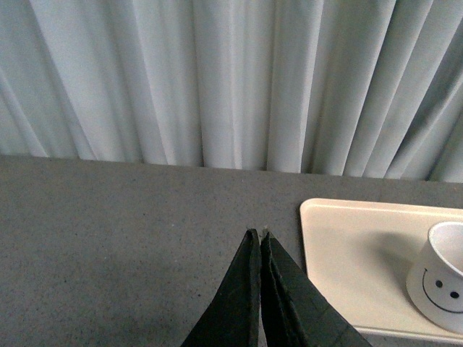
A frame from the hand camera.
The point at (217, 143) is 6.5 centimetres above the table.
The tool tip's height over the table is 23.2 centimetres.
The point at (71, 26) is 27.0 centimetres above the table.
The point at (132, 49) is 23.7 centimetres above the table.
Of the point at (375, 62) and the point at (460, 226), the point at (460, 226) is lower.
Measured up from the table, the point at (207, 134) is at 8.1 centimetres.
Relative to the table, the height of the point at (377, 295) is 0.0 centimetres.
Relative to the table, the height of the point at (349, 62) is 22.5 centimetres.
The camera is 30.3 centimetres above the table.
